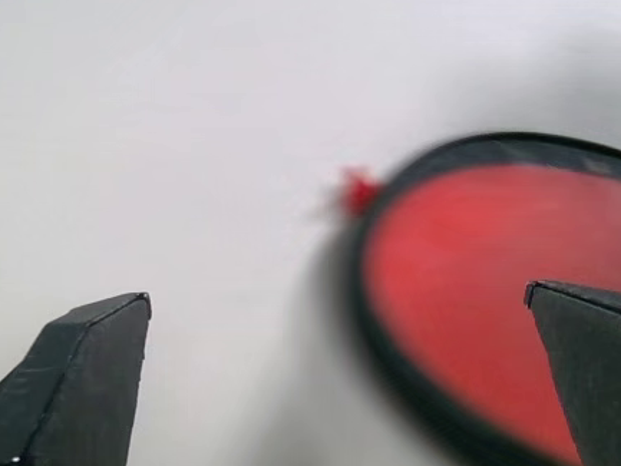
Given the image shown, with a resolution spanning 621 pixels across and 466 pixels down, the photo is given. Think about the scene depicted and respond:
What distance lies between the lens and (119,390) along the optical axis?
8.4 cm

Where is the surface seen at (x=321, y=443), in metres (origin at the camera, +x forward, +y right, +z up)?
(0.166, 0.003, -0.062)

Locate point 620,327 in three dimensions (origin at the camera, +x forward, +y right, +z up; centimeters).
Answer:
(7.9, 4.3, -1.3)

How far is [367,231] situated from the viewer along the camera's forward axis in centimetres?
22.3

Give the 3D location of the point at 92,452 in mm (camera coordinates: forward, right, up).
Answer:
(71, -28, -28)

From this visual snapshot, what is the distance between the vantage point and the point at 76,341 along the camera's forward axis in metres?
0.073

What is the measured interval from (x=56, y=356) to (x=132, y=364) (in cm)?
2.3

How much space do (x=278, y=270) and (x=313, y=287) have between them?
16 millimetres

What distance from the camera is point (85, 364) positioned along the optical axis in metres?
0.071

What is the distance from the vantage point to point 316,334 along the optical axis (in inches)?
7.89

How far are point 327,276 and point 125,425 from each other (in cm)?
14.2

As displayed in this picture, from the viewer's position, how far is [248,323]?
0.202m

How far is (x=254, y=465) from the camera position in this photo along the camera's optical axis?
0.528 feet

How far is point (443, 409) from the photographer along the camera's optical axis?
0.163 m

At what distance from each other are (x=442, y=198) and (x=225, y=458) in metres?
0.140

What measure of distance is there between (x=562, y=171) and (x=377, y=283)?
4.84 inches

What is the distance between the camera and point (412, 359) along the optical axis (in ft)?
0.577
